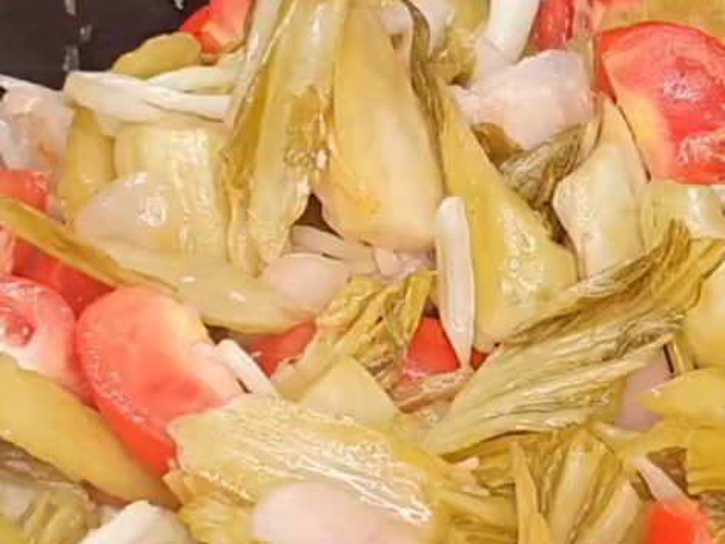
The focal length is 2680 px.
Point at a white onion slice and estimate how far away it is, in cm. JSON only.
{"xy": [455, 275], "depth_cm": 55.2}
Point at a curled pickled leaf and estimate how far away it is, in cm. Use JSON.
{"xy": [579, 346], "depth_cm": 53.6}
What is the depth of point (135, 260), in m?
0.54
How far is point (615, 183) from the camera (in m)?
0.56
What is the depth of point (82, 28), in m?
0.62
